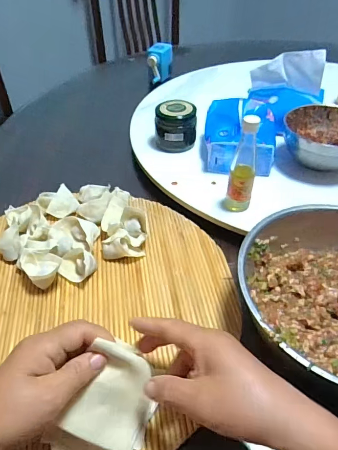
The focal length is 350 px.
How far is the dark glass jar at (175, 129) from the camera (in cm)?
61.9
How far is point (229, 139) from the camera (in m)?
0.55
